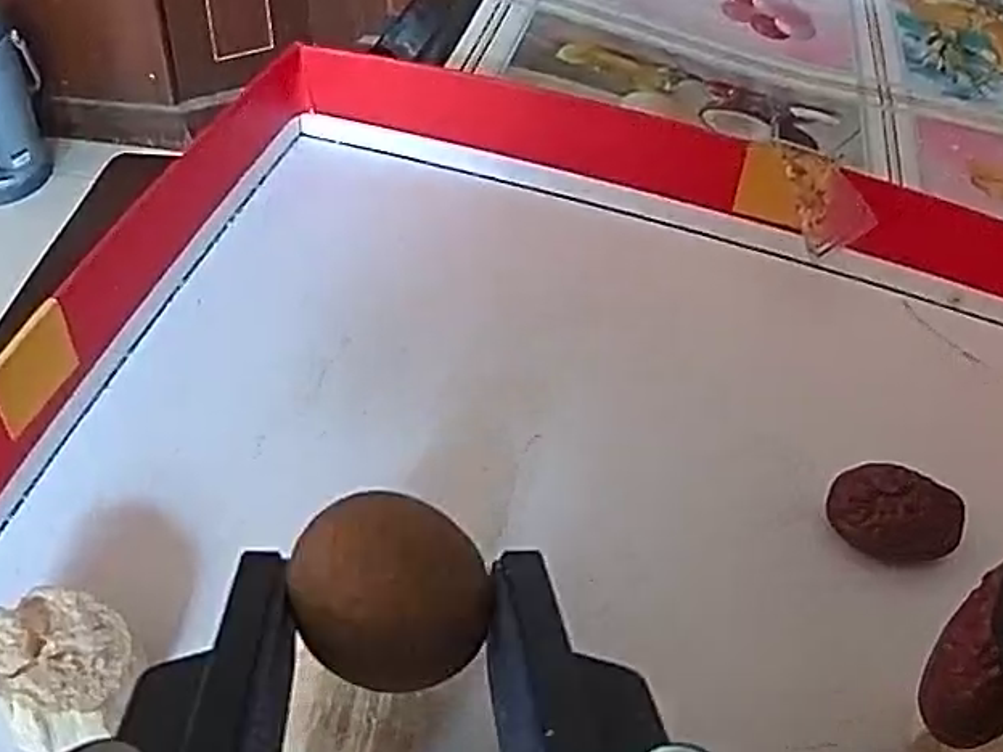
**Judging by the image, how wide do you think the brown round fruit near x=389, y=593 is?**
2.4 cm

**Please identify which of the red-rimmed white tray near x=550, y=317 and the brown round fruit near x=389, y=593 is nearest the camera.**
the brown round fruit

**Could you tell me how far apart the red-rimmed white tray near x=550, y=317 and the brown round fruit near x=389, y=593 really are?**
12.3 cm

